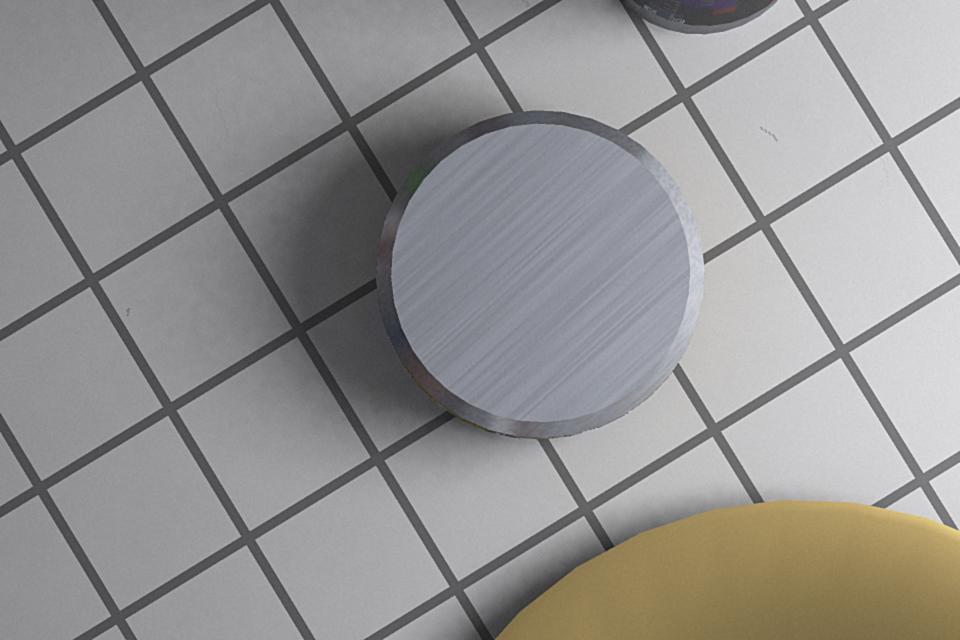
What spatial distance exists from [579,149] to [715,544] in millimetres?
110

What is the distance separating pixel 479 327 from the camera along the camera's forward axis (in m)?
0.716

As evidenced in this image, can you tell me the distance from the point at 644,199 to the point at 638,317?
0.030 m

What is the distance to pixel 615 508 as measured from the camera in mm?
749

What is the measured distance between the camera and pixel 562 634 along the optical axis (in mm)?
733

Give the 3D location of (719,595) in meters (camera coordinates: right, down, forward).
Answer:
(0.063, 0.073, 0.736)

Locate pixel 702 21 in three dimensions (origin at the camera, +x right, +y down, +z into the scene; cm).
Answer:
(5.9, -7.9, 73.4)

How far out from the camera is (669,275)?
717mm

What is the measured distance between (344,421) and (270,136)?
3.13 inches

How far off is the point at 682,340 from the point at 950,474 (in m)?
0.089

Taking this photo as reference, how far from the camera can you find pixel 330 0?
2.479 feet

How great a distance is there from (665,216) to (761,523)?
86 mm

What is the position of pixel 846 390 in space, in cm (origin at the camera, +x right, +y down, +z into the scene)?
(9.9, 1.9, 75.1)

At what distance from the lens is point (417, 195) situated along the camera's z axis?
718 millimetres

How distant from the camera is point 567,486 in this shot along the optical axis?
749 mm

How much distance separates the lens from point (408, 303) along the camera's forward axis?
716 millimetres

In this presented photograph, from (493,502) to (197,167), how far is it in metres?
0.121

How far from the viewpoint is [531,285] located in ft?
2.351
